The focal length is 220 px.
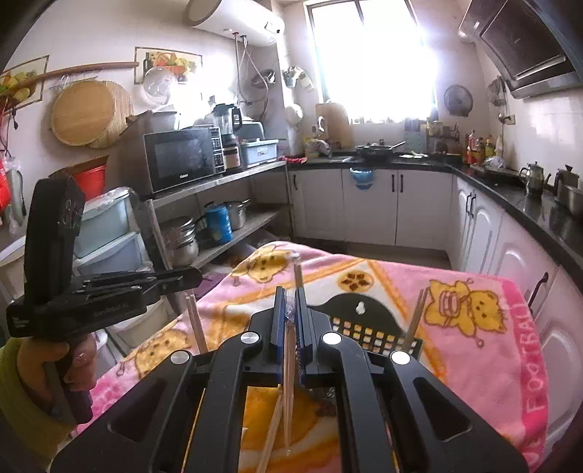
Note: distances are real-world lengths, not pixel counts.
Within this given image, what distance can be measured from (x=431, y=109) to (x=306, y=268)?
1949mm

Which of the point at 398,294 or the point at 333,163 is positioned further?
the point at 333,163

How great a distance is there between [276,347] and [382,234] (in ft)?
5.545

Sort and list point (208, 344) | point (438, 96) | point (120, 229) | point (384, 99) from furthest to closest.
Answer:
point (384, 99), point (438, 96), point (120, 229), point (208, 344)

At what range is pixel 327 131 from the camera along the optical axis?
71.70 inches

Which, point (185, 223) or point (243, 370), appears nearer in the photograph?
point (243, 370)

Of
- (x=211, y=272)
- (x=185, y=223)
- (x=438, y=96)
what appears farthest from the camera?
(x=438, y=96)

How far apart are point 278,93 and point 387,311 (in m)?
2.051

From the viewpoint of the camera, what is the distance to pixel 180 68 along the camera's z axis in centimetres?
105.5

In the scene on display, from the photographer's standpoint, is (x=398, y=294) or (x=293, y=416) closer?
(x=293, y=416)

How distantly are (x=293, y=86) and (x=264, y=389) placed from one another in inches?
88.36

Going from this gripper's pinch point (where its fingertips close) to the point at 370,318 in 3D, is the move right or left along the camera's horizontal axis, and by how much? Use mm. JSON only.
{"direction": "right", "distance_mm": 95}

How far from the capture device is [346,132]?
186.4 cm

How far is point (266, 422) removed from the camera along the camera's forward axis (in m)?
0.234

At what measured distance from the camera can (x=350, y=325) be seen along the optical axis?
0.263 m

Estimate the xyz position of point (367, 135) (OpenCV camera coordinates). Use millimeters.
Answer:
(725, -962, 1830)

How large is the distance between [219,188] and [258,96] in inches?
37.31

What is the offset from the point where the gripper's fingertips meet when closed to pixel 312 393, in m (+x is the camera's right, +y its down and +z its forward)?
(0.031, 0.182, 0.132)

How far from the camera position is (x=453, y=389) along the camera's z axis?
0.688ft

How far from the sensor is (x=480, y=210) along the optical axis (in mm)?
744

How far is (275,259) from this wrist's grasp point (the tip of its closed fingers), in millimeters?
517

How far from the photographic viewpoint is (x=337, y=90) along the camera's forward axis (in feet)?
6.006

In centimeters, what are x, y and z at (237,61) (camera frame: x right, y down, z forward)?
(-42.1, -144.2, 135.0)

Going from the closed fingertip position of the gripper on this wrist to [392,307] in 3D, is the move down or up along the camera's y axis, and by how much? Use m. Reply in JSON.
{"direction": "down", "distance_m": 0.105}

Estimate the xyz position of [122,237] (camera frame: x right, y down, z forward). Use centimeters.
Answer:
(-65.3, -0.9, 70.0)

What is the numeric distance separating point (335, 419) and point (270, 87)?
221.2cm

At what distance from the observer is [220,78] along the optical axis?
1388 millimetres
